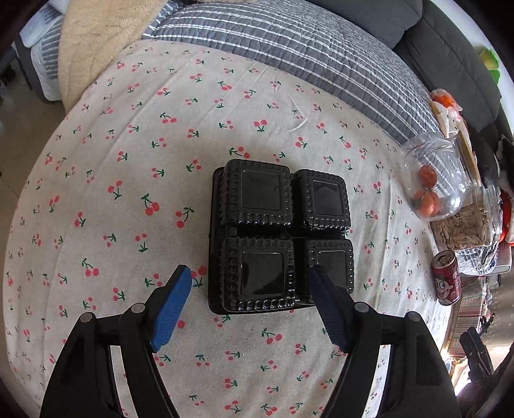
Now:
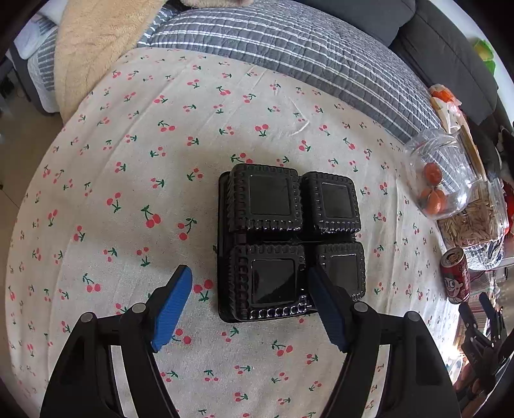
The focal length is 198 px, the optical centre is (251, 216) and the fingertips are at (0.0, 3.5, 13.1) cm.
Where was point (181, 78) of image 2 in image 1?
[183, 72]
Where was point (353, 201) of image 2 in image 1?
[344, 199]
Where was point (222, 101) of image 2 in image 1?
[223, 96]
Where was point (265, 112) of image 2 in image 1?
[264, 108]
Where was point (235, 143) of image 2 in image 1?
[234, 137]
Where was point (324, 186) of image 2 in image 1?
[316, 184]
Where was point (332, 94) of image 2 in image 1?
[332, 93]
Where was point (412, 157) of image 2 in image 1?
[407, 158]
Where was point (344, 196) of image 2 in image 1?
[335, 194]
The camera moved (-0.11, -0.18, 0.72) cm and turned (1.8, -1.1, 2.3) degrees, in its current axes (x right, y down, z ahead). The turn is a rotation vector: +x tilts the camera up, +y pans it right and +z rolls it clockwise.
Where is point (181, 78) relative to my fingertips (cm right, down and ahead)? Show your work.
Match in image 1: (183, 72)
Lens distortion: too large to triangulate
Depth ≈ 17.6 cm
Right of the camera ≈ -8.1 cm
Down from the camera ≈ -15.8 cm
Offset = (right, down, depth) − fingertips = (-8.1, -15.8, 17.6) − (0.0, 3.5, 13.1) = (-8.1, -19.3, 4.5) cm
Would closing now pinch that exact spot? no
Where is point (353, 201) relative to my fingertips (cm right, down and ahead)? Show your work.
Match in image 1: (344, 199)
Lens distortion: too large to triangulate
Depth ≈ 14.0 cm
Right of the camera ≈ 8.0 cm
Down from the camera ≈ -1.2 cm
Offset = (right, down, depth) − fingertips = (8.0, -1.2, 14.0) − (0.0, 3.5, 13.1) = (8.0, -4.7, 0.9) cm
Would closing now pinch that exact spot? no
